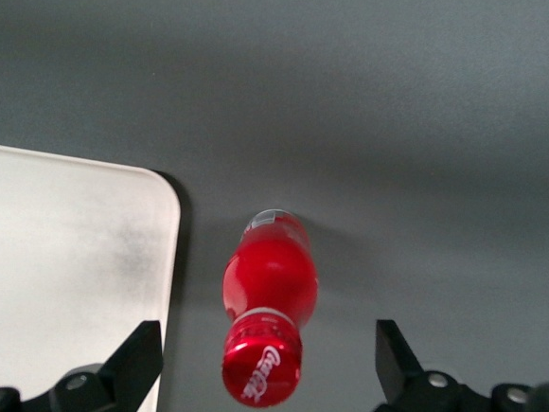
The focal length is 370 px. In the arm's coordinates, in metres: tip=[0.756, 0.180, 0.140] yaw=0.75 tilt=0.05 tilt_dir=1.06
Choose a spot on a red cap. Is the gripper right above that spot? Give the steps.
Red cap: at (260, 370)
Going straight down, the gripper lands at: (264, 327)
Error right in the image ≈ -0.001 m
Error up in the image ≈ -0.002 m
Image right, in the arm's axes = (cos(yaw), sin(yaw)) = (cos(0.75), sin(0.75)) = (0.732, 0.682)
Image up, in the arm's axes = (-sin(yaw), cos(yaw)) = (-0.682, 0.732)
Move = error right × image right + error up × image up = -0.001 × (0.732, 0.682) + (-0.002) × (-0.682, 0.732) = (0.001, -0.002) m
Target = tip + move = (0.756, 0.180) + (0.001, -0.002) = (0.757, 0.178) m
Distance to move = √(0.001² + (-0.002)²) = 0.002 m
Lined up (within 0.02 m)? 0.002 < 0.02, so yes
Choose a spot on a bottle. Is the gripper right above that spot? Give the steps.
Bottle: at (269, 281)
Going straight down, the gripper lands at: (264, 327)
Error right in the image ≈ 0.002 m
Error up in the image ≈ 0.014 m
Image right, in the arm's axes = (cos(yaw), sin(yaw)) = (cos(0.75), sin(0.75)) = (0.732, 0.682)
Image up, in the arm's axes = (-sin(yaw), cos(yaw)) = (-0.682, 0.732)
Move = error right × image right + error up × image up = 0.002 × (0.732, 0.682) + 0.014 × (-0.682, 0.732) = (-0.008, 0.012) m
Target = tip + move = (0.756, 0.180) + (-0.008, 0.012) = (0.748, 0.192) m
Distance to move = √((-0.008)² + 0.012²) = 0.014 m
Lined up (within 0.02 m)? 0.014 < 0.02, so yes
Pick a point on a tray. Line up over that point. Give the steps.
Tray: at (65, 258)
Going straight down, the gripper lands at: (264, 327)
Error right in the image ≈ -0.163 m
Error up in the image ≈ -0.004 m
Image right, in the arm's axes = (cos(yaw), sin(yaw)) = (cos(0.75), sin(0.75)) = (0.732, 0.682)
Image up, in the arm's axes = (-sin(yaw), cos(yaw)) = (-0.682, 0.732)
Move = error right × image right + error up × image up = -0.163 × (0.732, 0.682) + (-0.004) × (-0.682, 0.732) = (-0.117, -0.114) m
Target = tip + move = (0.756, 0.180) + (-0.117, -0.114) = (0.639, 0.066) m
Distance to move = √((-0.117)² + (-0.114)²) = 0.163 m
Lined up before moving (within 0.02 m)? 0.163 ≥ 0.02, so no
